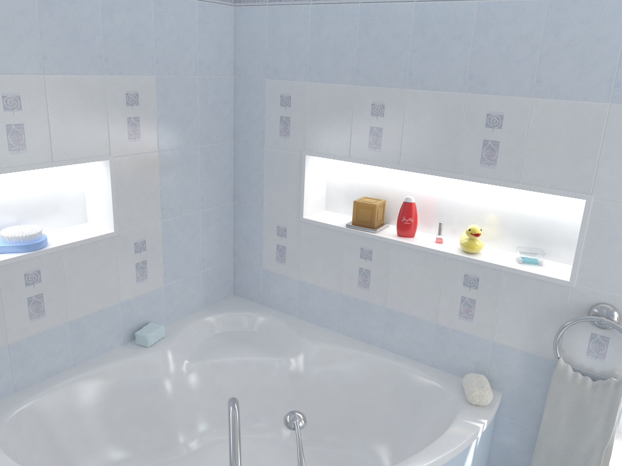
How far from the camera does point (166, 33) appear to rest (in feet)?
7.77

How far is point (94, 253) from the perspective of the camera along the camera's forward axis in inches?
90.6

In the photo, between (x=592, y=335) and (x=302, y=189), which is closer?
(x=592, y=335)

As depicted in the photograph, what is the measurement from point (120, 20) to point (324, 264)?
142cm

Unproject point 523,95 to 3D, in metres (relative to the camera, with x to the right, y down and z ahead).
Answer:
(0.78, -0.51, 1.98)

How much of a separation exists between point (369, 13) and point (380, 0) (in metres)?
0.07

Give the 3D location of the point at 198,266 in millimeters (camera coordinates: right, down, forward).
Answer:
(-593, 178, 2837)

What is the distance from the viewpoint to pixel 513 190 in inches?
89.3

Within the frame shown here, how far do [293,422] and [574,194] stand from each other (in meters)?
1.29

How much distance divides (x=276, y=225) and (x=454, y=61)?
3.98 ft

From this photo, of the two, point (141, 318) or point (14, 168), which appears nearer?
point (14, 168)

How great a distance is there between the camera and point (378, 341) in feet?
8.56

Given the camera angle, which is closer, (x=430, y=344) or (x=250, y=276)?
(x=430, y=344)

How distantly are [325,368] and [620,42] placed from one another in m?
1.78

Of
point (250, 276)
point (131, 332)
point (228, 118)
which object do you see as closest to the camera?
point (131, 332)

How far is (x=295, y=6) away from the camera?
246 centimetres

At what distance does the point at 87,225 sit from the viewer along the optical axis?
2.42m

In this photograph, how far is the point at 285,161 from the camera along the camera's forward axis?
2694 mm

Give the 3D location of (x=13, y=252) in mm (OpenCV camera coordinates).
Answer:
(-1133, 73, 2053)

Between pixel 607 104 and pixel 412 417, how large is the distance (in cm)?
149

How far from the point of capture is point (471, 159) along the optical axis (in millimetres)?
2148

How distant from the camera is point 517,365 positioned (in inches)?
87.8

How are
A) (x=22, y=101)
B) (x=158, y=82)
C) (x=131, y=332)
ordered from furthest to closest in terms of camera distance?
(x=131, y=332) → (x=158, y=82) → (x=22, y=101)
